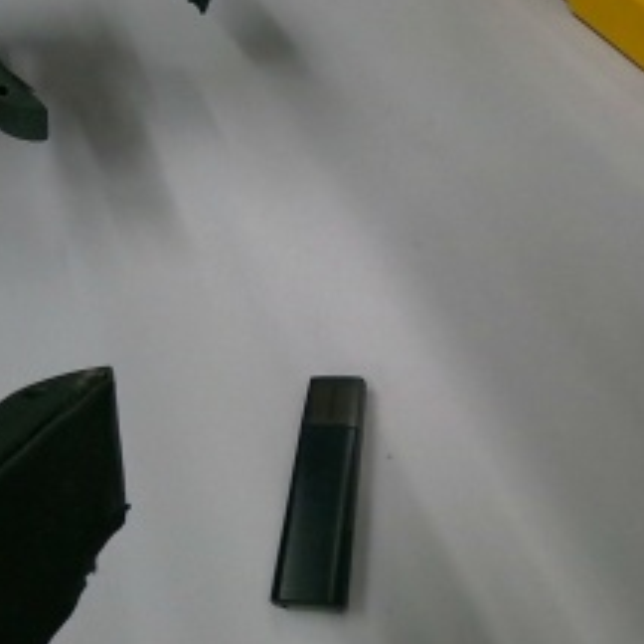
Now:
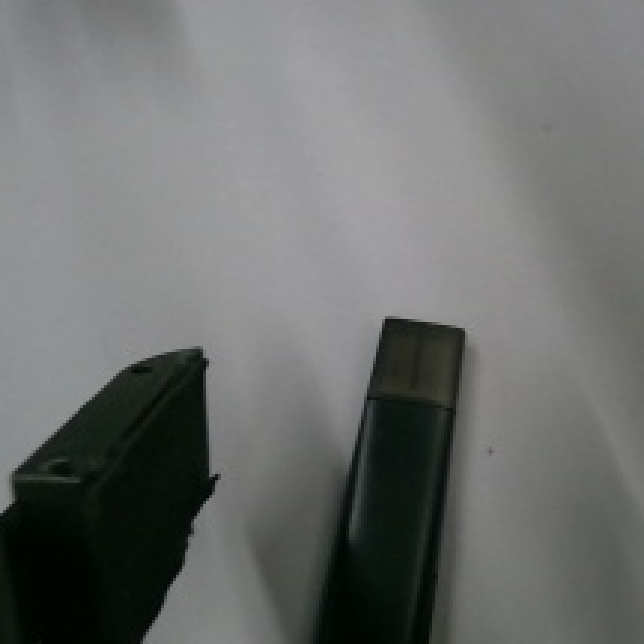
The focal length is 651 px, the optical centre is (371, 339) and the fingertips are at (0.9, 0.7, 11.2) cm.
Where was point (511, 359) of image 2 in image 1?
[399, 394]
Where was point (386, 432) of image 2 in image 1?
[314, 447]
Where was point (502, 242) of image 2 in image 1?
[389, 320]
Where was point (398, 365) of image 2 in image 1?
[319, 405]
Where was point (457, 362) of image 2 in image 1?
[360, 398]
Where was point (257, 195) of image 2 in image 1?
[224, 310]
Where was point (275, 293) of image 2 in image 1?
[239, 374]
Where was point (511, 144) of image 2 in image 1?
[393, 257]
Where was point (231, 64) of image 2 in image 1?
[204, 220]
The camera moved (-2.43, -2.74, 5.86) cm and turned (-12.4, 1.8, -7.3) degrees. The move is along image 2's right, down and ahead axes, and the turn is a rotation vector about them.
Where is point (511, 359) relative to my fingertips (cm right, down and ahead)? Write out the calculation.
In image 1: (399, 394)
Lens distortion: small
Corrected for the turn = (399, 394) rotated by (12.4, -1.8, 7.3) degrees = (380, 255)
Parallax in x = 380 − 511 = -131 px
Pixels from centre = 380 − 371 = 9 px
Depth = (focal length × move right − pixels from centre × move ahead) / parallax = (651 × (-2.43) − 9 × 5.86) / (-131) = (-1581.93 − 52.74) / (-131) = -1634.67 / (-131) = 12.5 cm
Right of the camera = (x − centre x) × depth / focal length = (511 − 371) × 12.5 / 651 = 2.7 cm
Down from the camera = (y − centre y) × depth / focal length = (359 − 339) × 12.5 / 651 = 0.4 cm
From the fingertips = (right, down, depth) − fingertips = (2.7, 0.4, 12.5) − (0.9, 0.7, 11.2) = (1.8, -0.3, 1.3) cm
If I closed now, would that point be between the fingertips? maybe
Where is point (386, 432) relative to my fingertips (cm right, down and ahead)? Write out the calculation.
In image 1: (314, 447)
Lens distortion: small
Corrected for the turn = (314, 447) rotated by (12.4, -1.8, 7.3) degrees = (290, 296)
Parallax in y = 296 − 432 = -136 px
Pixels from centre = 296 − 339 = -43 px
Depth = (focal length × move down − pixels from centre × move ahead) / parallax = (651 × (-2.74) − (-43) × 5.86) / (-136) = (-1783.74 − (-251.98)) / (-136) = -1531.76 / (-136) = 11.3 cm
Right of the camera = (x − centre x) × depth / focal length = (386 − 371) × 11.3 / 651 = 0.3 cm
Down from the camera = (y − centre y) × depth / focal length = (432 − 339) × 11.3 / 651 = 1.6 cm
From the fingertips = (right, down, depth) − fingertips = (0.3, 1.6, 11.3) − (0.9, 0.7, 11.2) = (-0.6, 0.9, 0.1) cm
If I closed now, would that point be between the fingertips? yes
